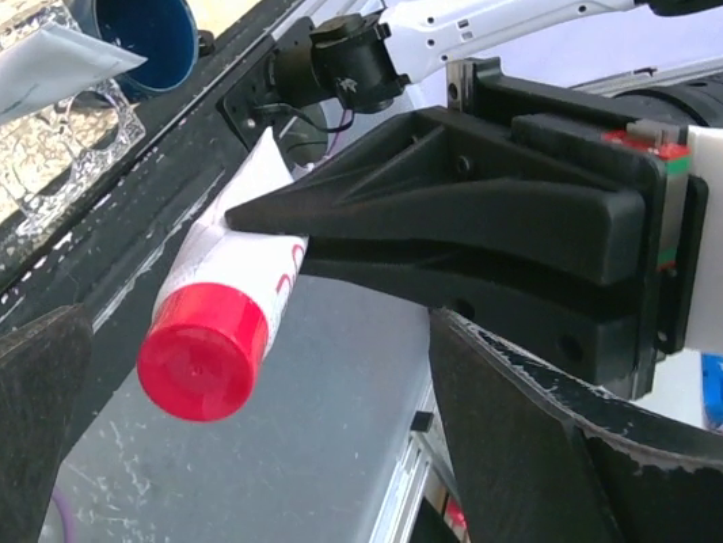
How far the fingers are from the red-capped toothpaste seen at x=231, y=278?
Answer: 1.4cm
